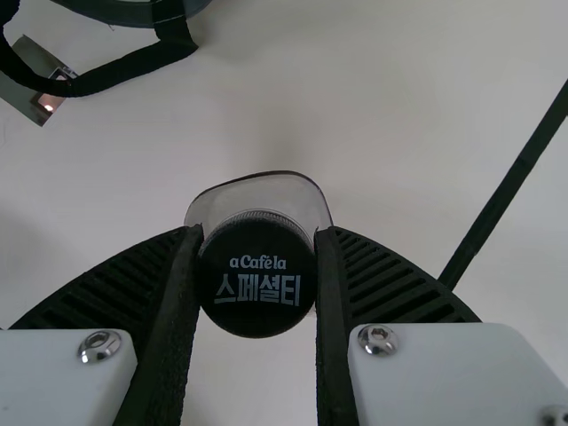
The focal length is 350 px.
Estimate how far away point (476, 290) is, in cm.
33.1
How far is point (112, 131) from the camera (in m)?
0.32
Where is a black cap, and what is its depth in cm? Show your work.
Pixel: (257, 280)
Edge pixels: (256, 210), (256, 336)
Apparent size = 336 - 210 = 126 px
True size ≈ 3.8 cm
Distance = focal length × true size / apparent size = 350 × 3.8 / 126 = 10.6 cm
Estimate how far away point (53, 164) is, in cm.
31.4
